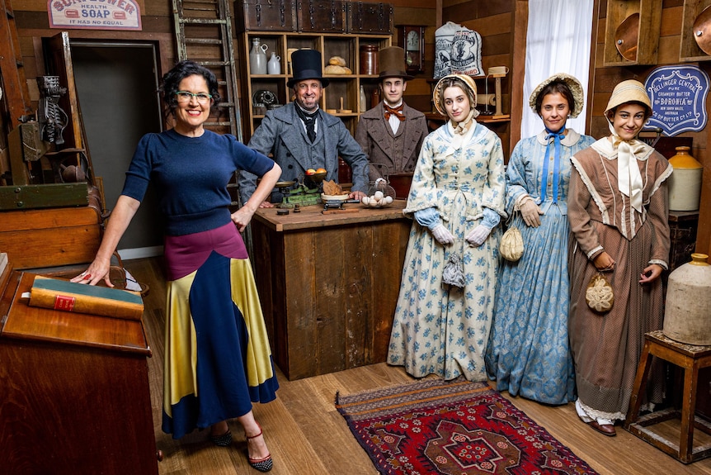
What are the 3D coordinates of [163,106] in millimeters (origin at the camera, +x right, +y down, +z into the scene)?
(-1709, -1161, 5328)

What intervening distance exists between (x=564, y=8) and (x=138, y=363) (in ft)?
14.2

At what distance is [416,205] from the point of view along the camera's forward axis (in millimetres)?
3217

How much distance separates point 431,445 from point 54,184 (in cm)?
189

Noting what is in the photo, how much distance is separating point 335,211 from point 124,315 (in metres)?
1.78

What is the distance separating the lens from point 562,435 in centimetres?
277

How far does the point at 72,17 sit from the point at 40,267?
3.27 meters

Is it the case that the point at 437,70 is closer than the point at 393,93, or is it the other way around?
the point at 393,93

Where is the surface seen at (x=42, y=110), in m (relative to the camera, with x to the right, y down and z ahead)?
(-1.55, -0.63, 2.96)

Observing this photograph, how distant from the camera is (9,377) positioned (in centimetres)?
144

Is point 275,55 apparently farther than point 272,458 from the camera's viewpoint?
Yes

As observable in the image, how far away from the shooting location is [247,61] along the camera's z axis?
16.8 feet

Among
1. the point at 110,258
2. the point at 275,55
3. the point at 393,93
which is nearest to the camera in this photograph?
the point at 110,258

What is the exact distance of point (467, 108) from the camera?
3107 mm

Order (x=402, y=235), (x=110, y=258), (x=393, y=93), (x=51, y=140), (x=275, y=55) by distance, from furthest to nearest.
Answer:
(x=275, y=55) > (x=393, y=93) > (x=402, y=235) > (x=51, y=140) > (x=110, y=258)

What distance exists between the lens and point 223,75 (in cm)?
524

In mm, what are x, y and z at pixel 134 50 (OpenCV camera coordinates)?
(-2115, -1787, 5730)

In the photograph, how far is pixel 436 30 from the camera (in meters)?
5.69

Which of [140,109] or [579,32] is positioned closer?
[579,32]

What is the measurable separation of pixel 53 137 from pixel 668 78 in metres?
3.06

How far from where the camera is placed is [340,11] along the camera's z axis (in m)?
5.39

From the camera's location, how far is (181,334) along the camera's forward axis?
240 centimetres

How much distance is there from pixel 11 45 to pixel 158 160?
2306mm
